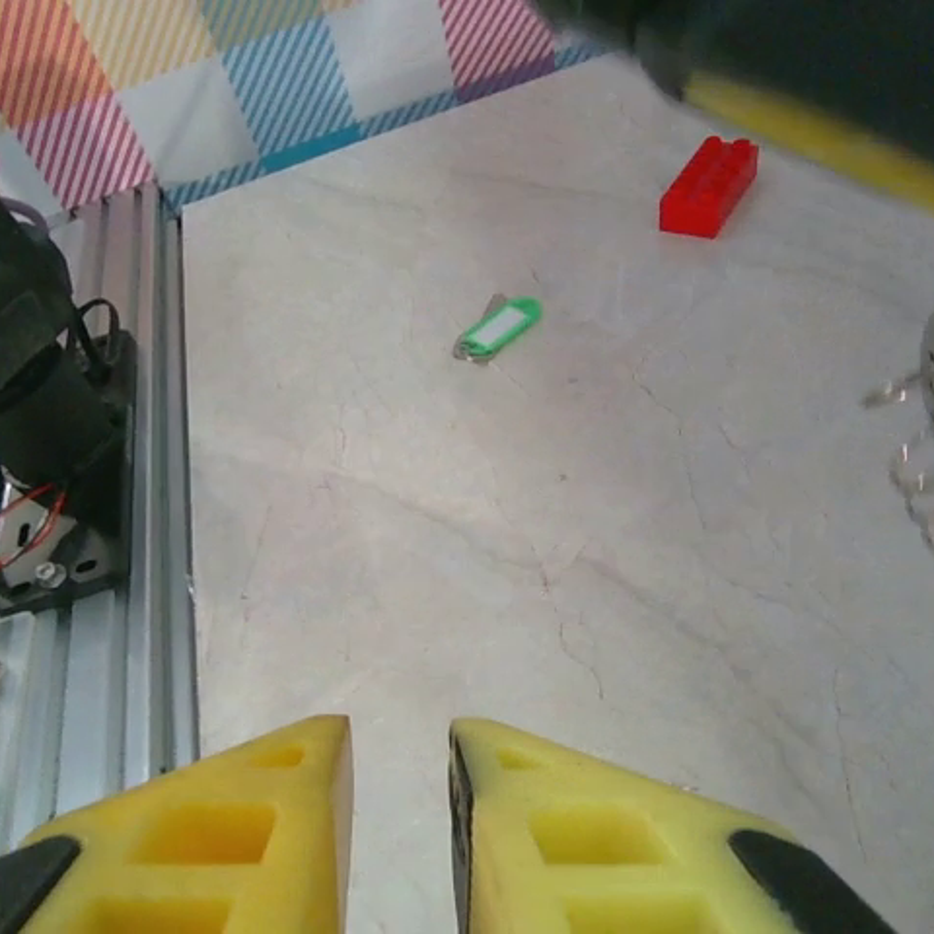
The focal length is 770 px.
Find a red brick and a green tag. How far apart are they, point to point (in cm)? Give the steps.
Red brick: at (709, 189), depth ≈ 41.0 cm
Green tag: at (497, 327), depth ≈ 41.0 cm
Difference across the image ≈ 13.7 cm
Depth difference = 41.0 - 41.0 = 0.0 cm
Straight-line distance = sqrt(difference across the image^2 + depth difference^2) = sqrt(13.7^2 + 0.0^2) = 13.7 cm
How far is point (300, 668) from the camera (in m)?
0.311
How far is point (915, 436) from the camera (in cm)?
30.7
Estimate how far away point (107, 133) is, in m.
0.608
